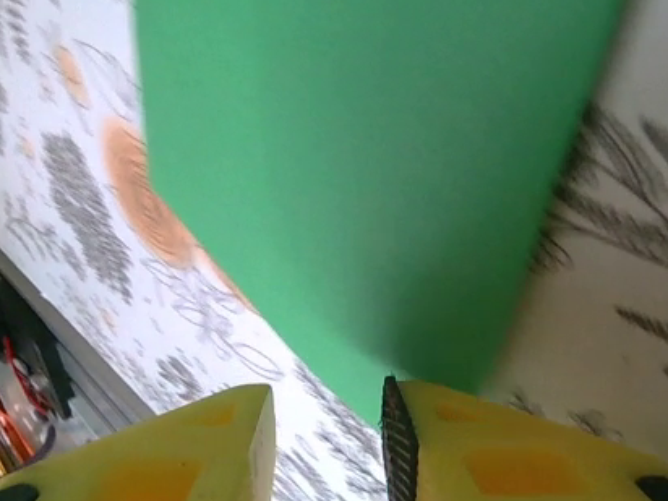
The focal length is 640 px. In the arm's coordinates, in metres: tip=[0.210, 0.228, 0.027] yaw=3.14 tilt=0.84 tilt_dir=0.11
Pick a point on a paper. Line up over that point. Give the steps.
Paper: at (386, 73)
Spot straight below the gripper: (411, 348)
Offset right in the picture ≈ -0.006 m
Offset up in the picture ≈ 0.046 m
Picture right, in the arm's axes = (cos(yaw), sin(yaw)) = (cos(3.14), sin(3.14)) = (-1.000, 0.002)
Picture up, in the arm's axes = (-sin(yaw), cos(yaw)) = (-0.002, -1.000)
Move = offset right × picture right + offset up × picture up = -0.006 × (-1.000, 0.002) + 0.046 × (-0.002, -1.000) = (0.006, -0.046) m
Goal = tip + move = (0.210, 0.228) + (0.006, -0.046) = (0.216, 0.182) m
Distance to move = √(0.006² + (-0.046)²) = 0.046 m
Lined up before moving (within 0.02 m)? 0.046 ≥ 0.02, so no
